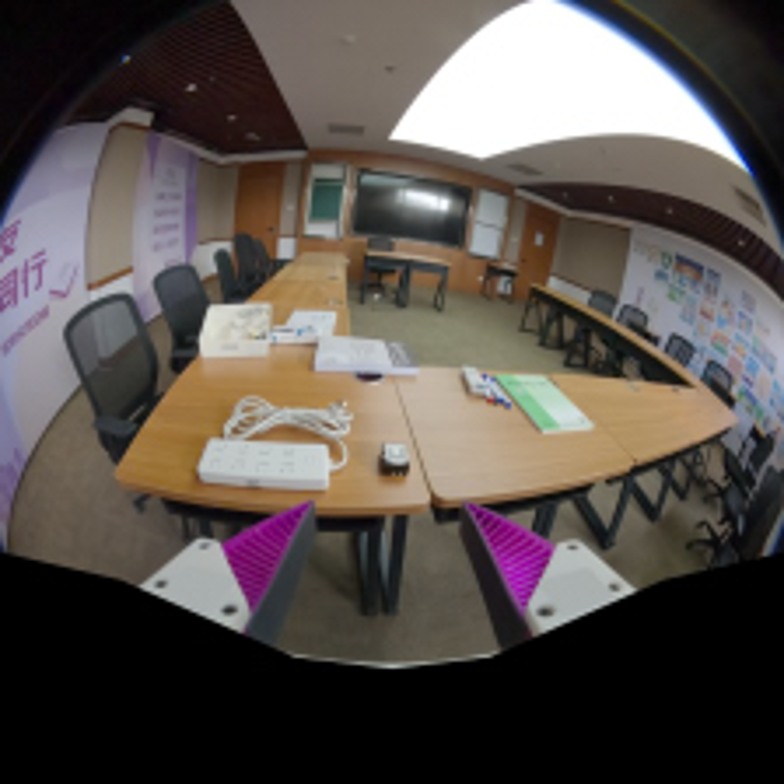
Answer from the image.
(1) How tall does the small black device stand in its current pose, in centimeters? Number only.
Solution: 3
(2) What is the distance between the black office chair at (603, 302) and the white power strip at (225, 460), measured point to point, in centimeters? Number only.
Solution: 513
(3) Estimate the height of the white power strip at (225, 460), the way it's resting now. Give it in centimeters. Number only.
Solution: 3
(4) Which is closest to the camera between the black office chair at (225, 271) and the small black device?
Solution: small black device
